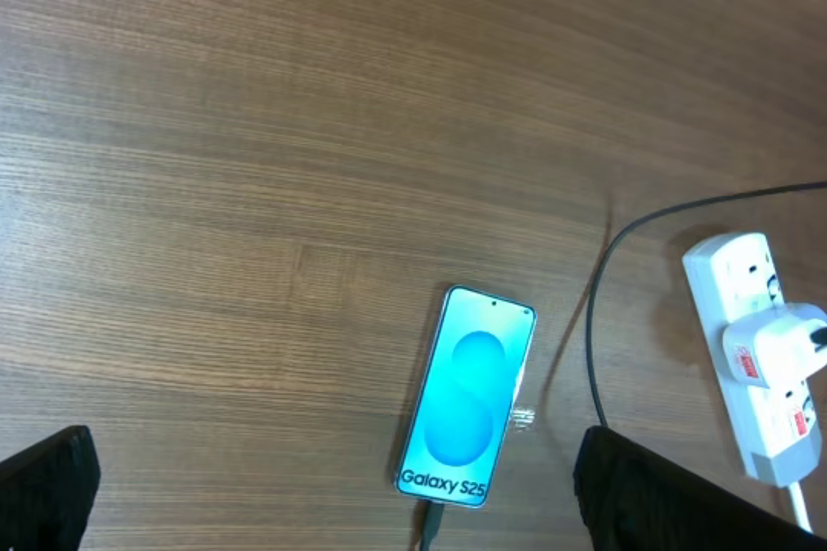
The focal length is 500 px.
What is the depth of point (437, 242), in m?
0.34
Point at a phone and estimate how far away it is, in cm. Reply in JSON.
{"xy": [483, 339], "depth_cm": 34.1}
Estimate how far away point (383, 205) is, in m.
0.33
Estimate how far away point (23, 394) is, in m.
0.28
